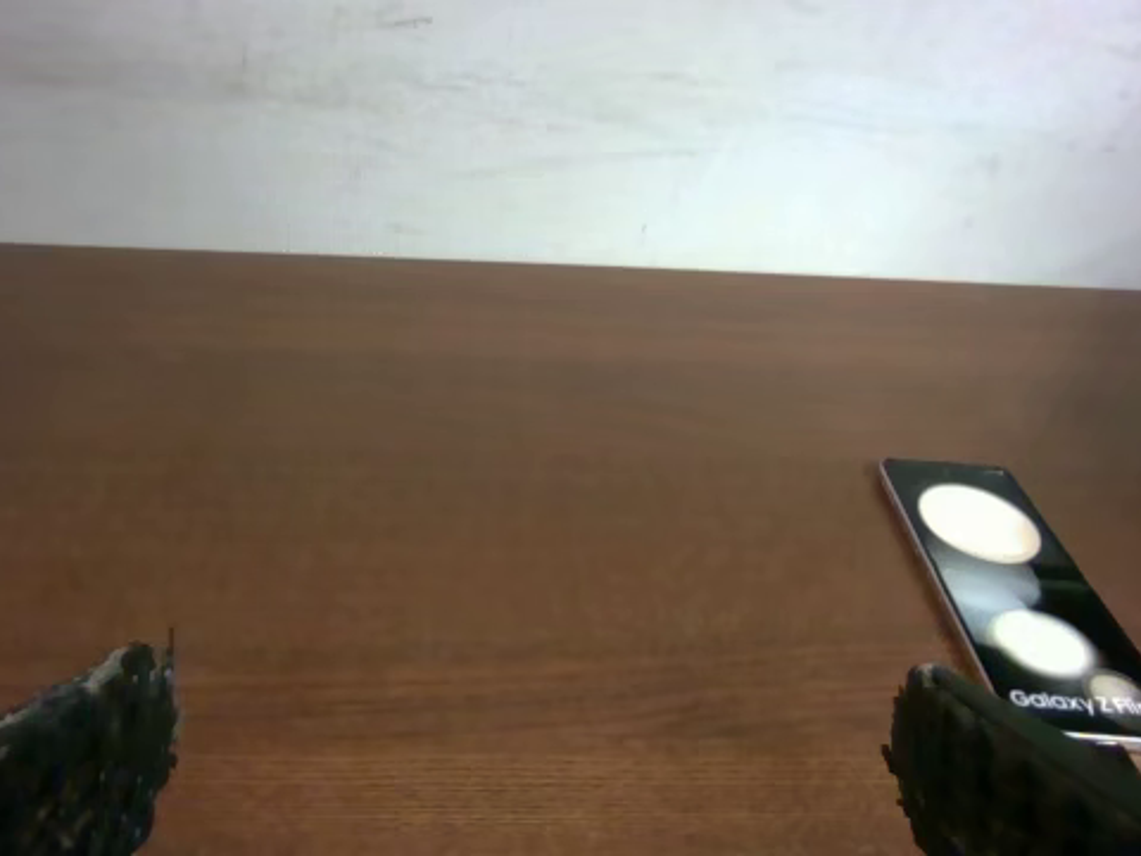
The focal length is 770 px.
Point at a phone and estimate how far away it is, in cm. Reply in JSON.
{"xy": [1061, 664], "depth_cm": 31.2}
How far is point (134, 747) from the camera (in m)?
0.087
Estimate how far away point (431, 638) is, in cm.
31.2
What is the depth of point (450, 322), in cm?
53.4
